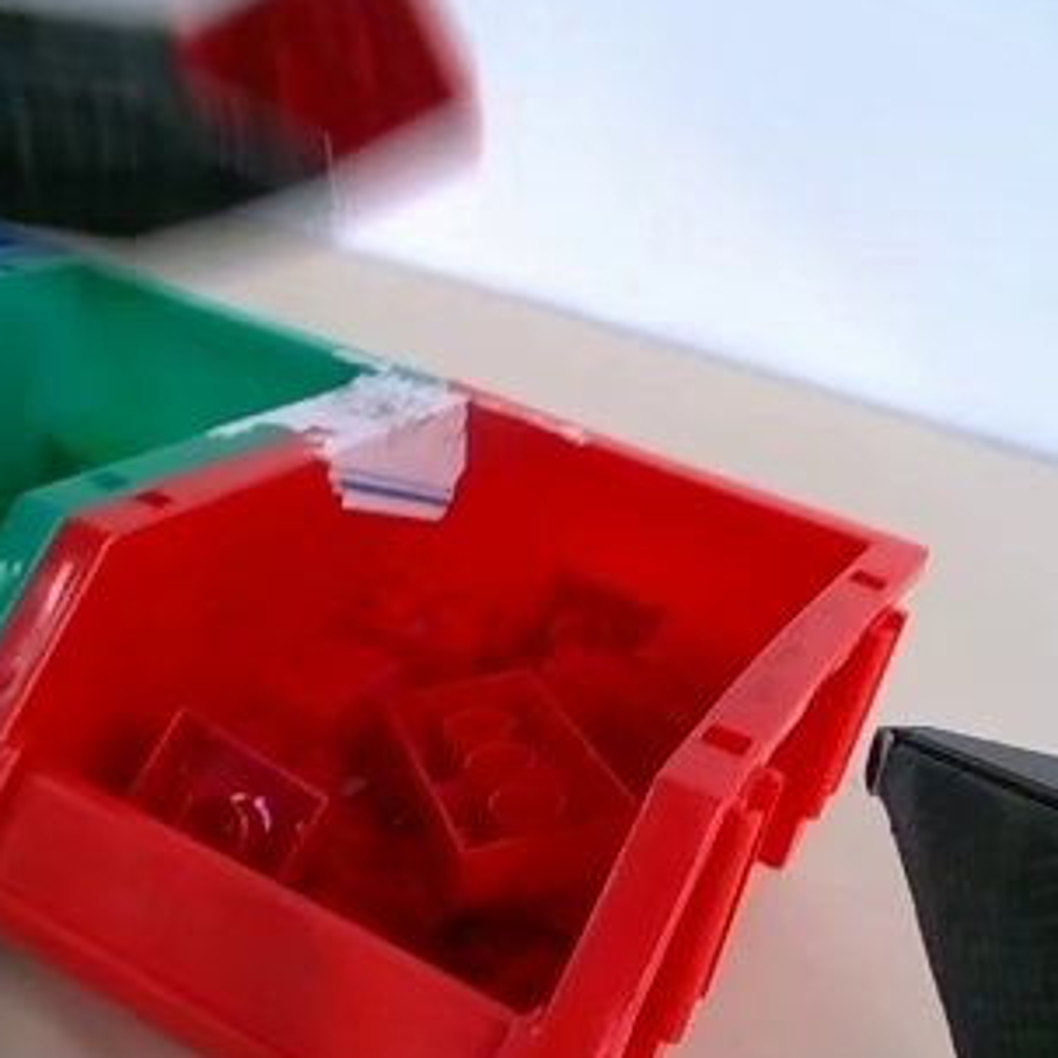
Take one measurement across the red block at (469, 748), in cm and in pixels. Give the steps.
Actual size ≈ 12.3 cm
Opposite edges: (83, 517), (736, 908)
Size in pixels = √((736 − 83)² + (908 − 517)²) = 761 px
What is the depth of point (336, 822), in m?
0.259
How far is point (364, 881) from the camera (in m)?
0.248
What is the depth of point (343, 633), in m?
0.304
